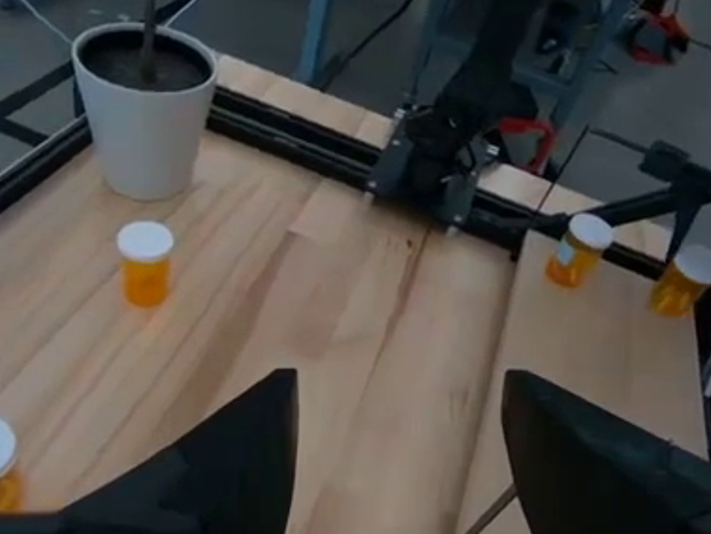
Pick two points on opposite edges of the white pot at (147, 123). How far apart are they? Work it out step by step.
Real size ≈ 11.2 cm
Edges: (87, 111), (207, 111)
Apparent size = 207 − 87 = 120 px
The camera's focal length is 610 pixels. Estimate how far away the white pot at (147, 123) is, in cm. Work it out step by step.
Depth = focal length × real size / apparent size = 610 × 11.2 / 120 = 56.9 cm
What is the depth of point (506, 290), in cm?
68.4
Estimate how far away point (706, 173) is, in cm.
53.5
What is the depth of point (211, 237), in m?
0.633
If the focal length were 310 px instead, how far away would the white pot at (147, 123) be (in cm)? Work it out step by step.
Depth = focal length × real size / apparent size = 310 × 11.2 / 120 = 28.9 cm
